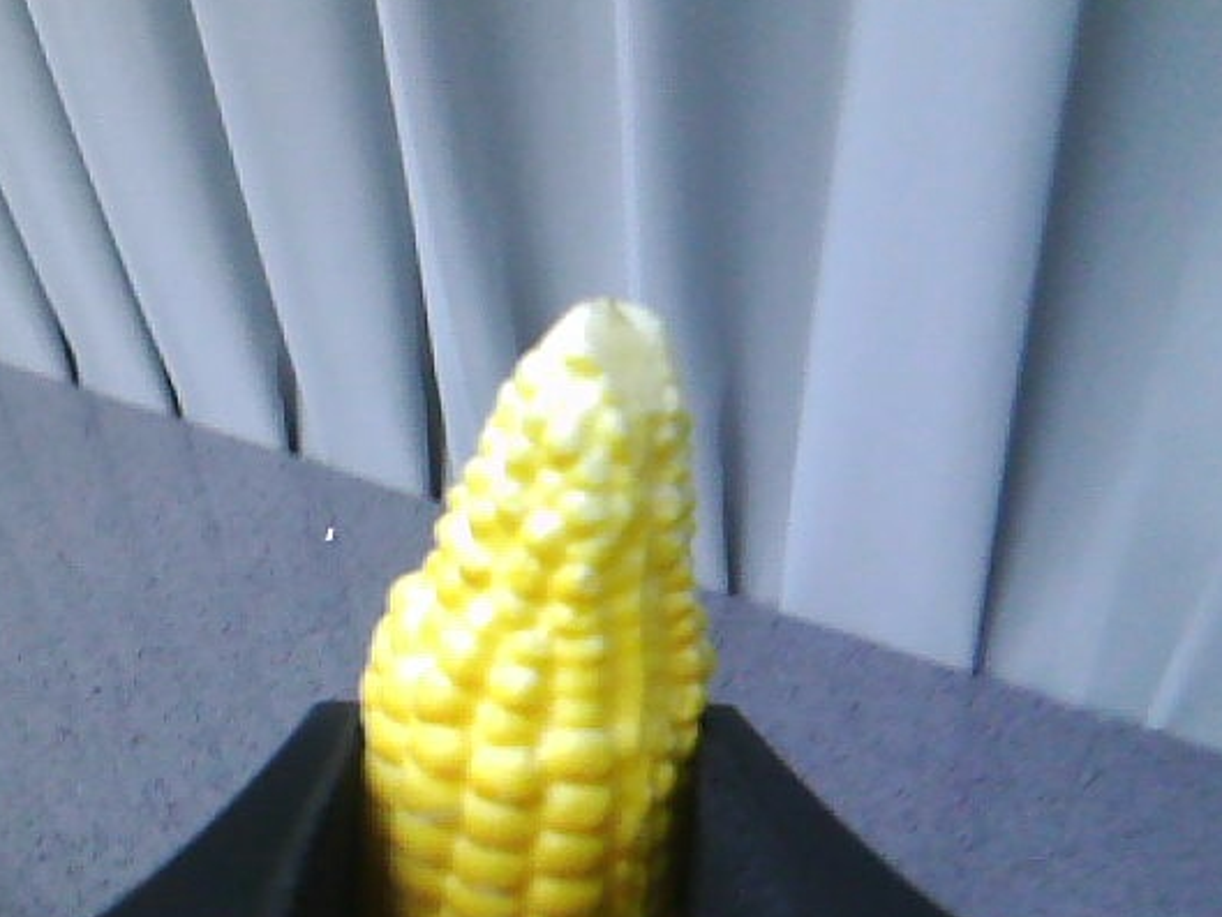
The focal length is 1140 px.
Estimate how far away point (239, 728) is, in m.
0.595
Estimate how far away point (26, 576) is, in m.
0.725
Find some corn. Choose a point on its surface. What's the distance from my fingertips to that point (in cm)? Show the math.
Where the fingertips would meet: at (531, 787), depth ≈ 12.0 cm
Corn: at (541, 659), depth ≈ 9.9 cm
Ahead = object depth - fingertip depth = 9.9 - 12.0 = -2.1 cm
Right of the fingertips ≈ 0.1 cm
Down from the fingertips ≈ -1.6 cm
Straight-line distance = √(ahead² + right² + down²) = √((-2.1)² + 0.1² + (-1.6)²) = 2.6 cm
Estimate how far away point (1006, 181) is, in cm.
43.2
